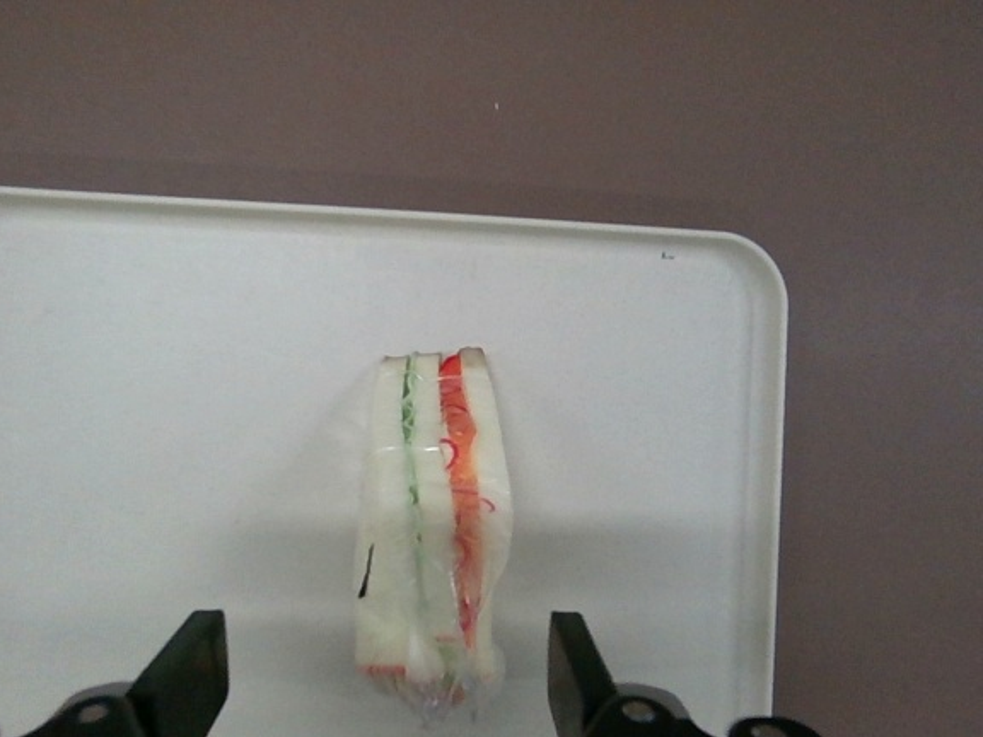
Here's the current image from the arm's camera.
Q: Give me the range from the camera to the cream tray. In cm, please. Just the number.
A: 28.2
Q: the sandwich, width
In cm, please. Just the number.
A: 5.6
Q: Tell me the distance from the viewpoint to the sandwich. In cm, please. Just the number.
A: 22.8
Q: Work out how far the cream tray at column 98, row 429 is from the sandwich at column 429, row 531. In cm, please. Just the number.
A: 15.6
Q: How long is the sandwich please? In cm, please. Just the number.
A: 13.5
